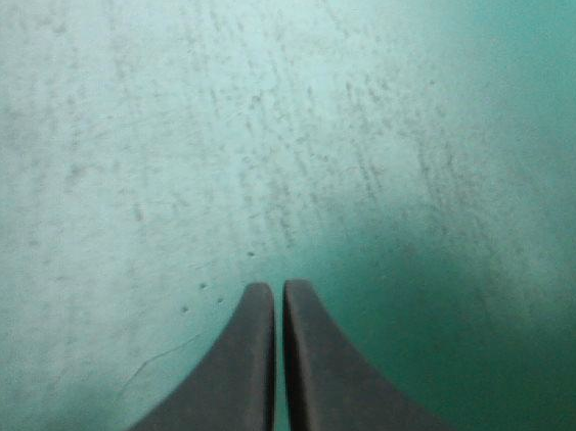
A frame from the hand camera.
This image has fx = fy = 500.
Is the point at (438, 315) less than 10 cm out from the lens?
No.
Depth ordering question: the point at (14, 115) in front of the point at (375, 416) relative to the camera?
No.
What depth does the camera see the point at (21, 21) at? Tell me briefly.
Looks like 23.5 cm.
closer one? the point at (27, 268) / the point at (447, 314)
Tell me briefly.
The point at (27, 268).
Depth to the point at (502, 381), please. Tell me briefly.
Roughly 29.6 cm.
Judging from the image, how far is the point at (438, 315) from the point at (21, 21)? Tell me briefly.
The distance is about 26.3 cm.
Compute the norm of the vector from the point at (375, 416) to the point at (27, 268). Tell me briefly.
17.5 cm or so.
